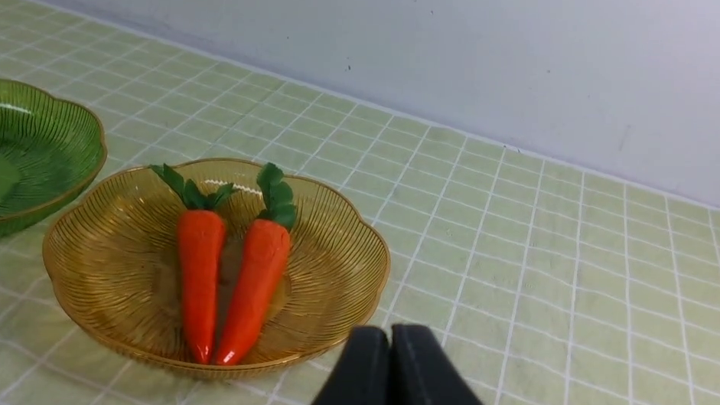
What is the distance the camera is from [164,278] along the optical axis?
0.542 m

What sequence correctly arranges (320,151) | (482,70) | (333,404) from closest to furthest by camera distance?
(333,404) < (320,151) < (482,70)

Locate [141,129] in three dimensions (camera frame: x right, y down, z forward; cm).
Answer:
(-22.9, -7.7, 73.3)

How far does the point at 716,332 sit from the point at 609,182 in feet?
0.839

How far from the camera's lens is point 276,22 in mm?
883

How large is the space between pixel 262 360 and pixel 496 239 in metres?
0.295

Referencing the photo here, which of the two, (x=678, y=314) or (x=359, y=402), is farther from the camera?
(x=678, y=314)

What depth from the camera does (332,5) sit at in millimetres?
847

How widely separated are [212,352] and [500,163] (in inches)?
18.26

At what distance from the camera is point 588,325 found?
59.6 cm

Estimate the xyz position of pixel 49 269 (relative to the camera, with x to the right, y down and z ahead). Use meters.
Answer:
(-0.211, 0.046, 0.476)

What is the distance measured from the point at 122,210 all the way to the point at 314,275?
165mm

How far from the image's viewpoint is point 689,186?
0.825 m

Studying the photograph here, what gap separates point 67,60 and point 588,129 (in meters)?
0.628

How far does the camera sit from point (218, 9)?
0.899 m

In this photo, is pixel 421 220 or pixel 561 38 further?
pixel 561 38

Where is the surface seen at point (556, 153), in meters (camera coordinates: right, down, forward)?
(0.243, -0.061, 0.856)

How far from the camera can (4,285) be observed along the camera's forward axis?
0.503 meters

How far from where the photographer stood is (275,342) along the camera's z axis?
50.3 cm

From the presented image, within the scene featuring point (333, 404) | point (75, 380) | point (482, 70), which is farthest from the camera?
point (482, 70)

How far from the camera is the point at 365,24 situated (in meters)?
0.847

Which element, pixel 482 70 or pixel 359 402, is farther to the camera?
pixel 482 70

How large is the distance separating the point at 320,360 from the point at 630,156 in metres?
0.508
